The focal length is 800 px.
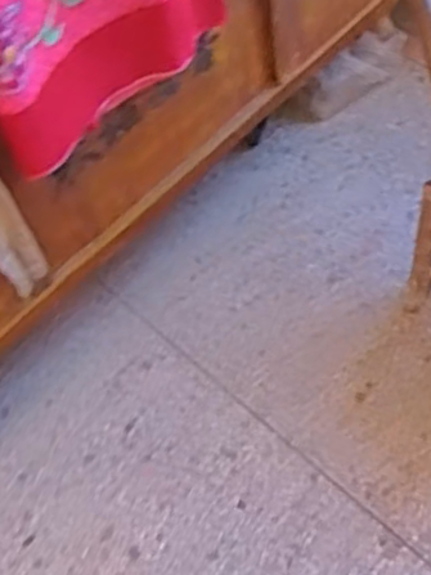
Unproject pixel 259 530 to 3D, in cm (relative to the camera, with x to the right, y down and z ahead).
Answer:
(7.3, 39.6, 131.8)

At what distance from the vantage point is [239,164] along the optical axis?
67.09 inches

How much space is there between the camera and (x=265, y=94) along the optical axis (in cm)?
145.2

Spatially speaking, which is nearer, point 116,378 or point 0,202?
point 0,202

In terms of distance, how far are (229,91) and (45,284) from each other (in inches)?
18.20

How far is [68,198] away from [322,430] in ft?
1.903

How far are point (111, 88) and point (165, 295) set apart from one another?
19.79 inches

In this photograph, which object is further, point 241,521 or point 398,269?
point 398,269

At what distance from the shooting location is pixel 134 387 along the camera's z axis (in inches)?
57.91

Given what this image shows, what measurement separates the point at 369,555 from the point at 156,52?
33.37 inches

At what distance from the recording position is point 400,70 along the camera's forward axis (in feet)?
5.847

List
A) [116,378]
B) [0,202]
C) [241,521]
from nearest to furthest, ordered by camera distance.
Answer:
[0,202] < [241,521] < [116,378]

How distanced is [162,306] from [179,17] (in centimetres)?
57.8

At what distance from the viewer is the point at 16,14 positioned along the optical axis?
923 mm

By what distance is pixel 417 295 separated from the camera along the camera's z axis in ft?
4.845

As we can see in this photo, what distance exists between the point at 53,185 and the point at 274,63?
479 millimetres

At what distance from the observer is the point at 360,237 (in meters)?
1.593

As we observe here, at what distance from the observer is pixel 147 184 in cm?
139.4

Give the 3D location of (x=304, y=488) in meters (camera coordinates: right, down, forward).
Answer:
(0.150, 0.336, 1.345)

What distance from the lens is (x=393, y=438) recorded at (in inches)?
53.77

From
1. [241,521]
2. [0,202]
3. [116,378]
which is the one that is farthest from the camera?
[116,378]

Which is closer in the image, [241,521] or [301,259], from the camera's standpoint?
[241,521]

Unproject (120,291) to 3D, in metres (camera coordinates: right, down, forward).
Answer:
(-0.181, 0.006, 1.558)
